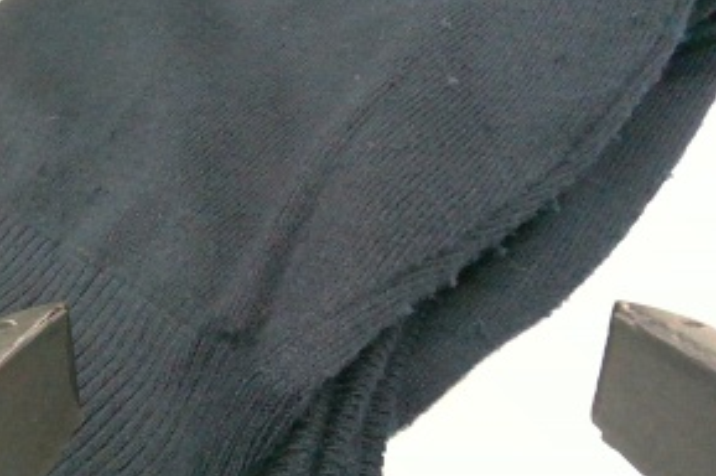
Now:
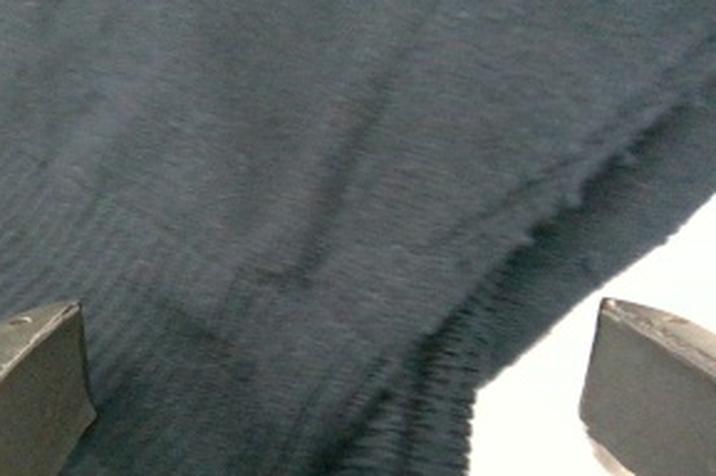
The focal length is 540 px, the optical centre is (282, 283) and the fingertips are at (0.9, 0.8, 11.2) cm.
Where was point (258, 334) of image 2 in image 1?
[213, 380]
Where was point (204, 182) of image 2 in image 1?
[181, 262]
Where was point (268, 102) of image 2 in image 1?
[236, 201]
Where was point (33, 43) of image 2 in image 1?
[53, 148]
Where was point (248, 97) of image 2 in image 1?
[220, 197]
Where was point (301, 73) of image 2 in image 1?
[262, 178]
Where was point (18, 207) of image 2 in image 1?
[33, 277]
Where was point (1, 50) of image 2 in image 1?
[27, 153]
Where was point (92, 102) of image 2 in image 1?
[98, 197]
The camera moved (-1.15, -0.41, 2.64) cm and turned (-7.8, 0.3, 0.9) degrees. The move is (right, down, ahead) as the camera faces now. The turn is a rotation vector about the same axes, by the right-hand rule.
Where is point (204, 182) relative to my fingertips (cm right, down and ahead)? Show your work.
In image 1: (181, 262)
Lens distortion: small
With the camera's turn undone = (181, 262) rotated by (7.8, -0.3, -0.9) degrees = (176, 189)
Shift in x = 176 - 204 = -28 px
Pixels from centre = 176 - 282 = -106 px
Depth = (focal length * move right - pixels from centre * move ahead) / shift = (540 * (-1.15) - (-106) * 2.64) / (-28) = (-621 - (-279.84)) / (-28) = -341.16 / (-28) = 12.2 cm
Right of the camera = (x - centre x) * depth / focal length = (204 - 282) * 12.2 / 540 = -1.8 cm
Down from the camera = (y - centre y) * depth / focal length = (182 - 283) * 12.2 / 540 = -2.3 cm
Offset = (right, down, depth) - fingertips = (-1.8, -2.3, 12.2) - (0.9, 0.8, 11.2) = (-2.7, -3.1, 1.0) cm
Between the fingers? no
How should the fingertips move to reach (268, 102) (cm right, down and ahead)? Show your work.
In image 1: (236, 201)
Lens distortion: small
With the camera's turn undone = (236, 201) rotated by (7.8, -0.3, -0.9) degrees = (230, 124)
Shift in x = 230 - 268 = -38 px
Pixels from centre = 230 - 282 = -52 px
Depth = (focal length * move right - pixels from centre * move ahead) / shift = (540 * (-1.15) - (-52) * 2.64) / (-38) = (-621 - (-137.28)) / (-38) = -483.72 / (-38) = 12.7 cm
Right of the camera = (x - centre x) * depth / focal length = (268 - 282) * 12.7 / 540 = -0.3 cm
Down from the camera = (y - centre y) * depth / focal length = (102 - 283) * 12.7 / 540 = -4.3 cm
Offset = (right, down, depth) - fingertips = (-0.3, -4.3, 12.7) - (0.9, 0.8, 11.2) = (-1.2, -5.1, 1.5) cm
Between the fingers? no
